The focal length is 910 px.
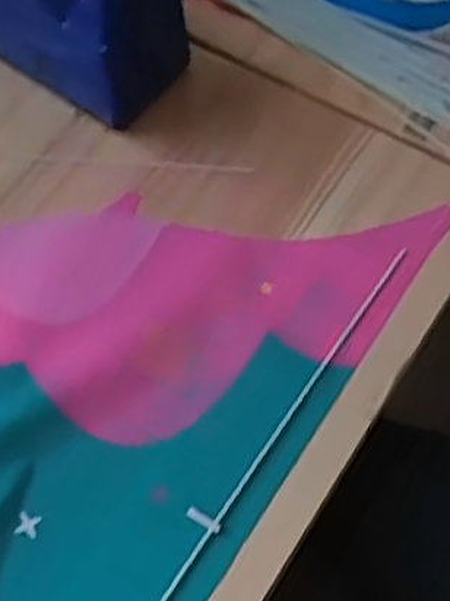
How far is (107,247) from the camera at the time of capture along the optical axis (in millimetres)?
503

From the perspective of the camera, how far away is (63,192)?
0.52 metres

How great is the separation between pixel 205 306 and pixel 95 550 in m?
0.14

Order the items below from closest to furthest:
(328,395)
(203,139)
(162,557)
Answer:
(162,557) < (328,395) < (203,139)

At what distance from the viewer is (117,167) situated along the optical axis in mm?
531

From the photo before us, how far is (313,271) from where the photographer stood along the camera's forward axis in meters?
0.49

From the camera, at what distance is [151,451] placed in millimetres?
448

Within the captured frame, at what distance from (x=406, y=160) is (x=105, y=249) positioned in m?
0.18

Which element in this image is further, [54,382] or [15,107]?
[15,107]

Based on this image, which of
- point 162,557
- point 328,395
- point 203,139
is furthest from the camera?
point 203,139

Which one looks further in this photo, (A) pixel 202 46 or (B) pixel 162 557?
(A) pixel 202 46

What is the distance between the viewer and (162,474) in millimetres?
443

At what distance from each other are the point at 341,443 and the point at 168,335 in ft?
0.35

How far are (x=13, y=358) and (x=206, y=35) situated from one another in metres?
0.24

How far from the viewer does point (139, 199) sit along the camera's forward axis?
52.0 centimetres

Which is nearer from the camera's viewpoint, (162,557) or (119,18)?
(162,557)

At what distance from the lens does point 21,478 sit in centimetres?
44.2

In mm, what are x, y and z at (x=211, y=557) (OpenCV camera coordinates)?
(-7, 124, 429)

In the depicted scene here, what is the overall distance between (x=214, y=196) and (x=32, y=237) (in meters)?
0.11

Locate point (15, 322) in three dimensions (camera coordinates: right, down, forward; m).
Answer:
(-0.112, 0.012, 0.482)

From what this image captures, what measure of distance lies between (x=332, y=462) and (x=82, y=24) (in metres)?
0.27

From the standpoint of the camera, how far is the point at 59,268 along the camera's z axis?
1.633ft

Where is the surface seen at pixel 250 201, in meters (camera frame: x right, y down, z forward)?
(0.015, -0.057, 0.530)
